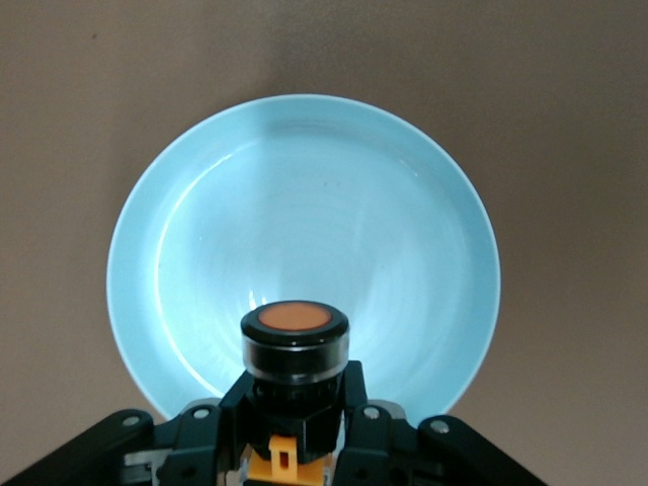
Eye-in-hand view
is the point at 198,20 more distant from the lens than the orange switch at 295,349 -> Yes
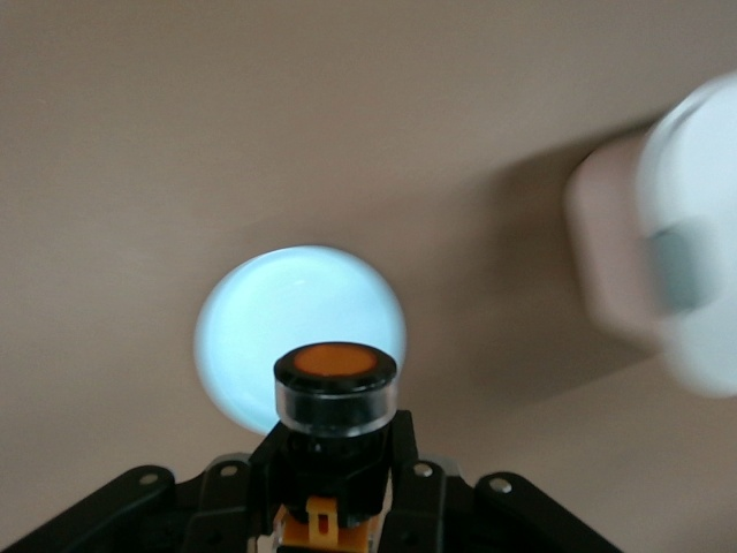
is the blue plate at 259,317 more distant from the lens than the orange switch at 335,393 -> Yes
